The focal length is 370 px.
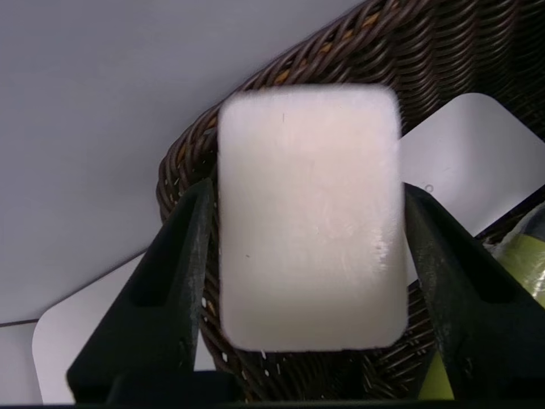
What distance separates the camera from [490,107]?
0.207 meters

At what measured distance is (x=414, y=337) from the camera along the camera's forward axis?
0.653ft

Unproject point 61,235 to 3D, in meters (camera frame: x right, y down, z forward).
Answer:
(-0.128, 0.019, 0.223)

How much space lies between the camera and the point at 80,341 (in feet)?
0.969

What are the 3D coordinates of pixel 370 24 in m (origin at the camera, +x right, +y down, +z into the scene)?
(0.036, -0.065, 0.132)

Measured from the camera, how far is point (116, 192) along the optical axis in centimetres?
20.6

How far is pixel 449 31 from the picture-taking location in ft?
0.498

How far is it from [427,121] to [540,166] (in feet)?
0.211

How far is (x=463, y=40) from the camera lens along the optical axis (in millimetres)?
161

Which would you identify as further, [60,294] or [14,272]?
[60,294]

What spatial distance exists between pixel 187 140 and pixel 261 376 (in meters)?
0.100

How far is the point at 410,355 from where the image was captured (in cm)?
19.9

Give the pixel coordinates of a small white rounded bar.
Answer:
(313, 218)

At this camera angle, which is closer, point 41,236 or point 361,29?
point 361,29

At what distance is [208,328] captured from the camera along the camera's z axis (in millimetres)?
147

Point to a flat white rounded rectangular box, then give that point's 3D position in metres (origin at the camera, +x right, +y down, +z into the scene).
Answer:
[475, 158], at (0.116, -0.026, 0.206)

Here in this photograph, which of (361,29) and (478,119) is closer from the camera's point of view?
(361,29)

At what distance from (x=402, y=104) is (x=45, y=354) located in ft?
1.092

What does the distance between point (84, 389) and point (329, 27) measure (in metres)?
0.134
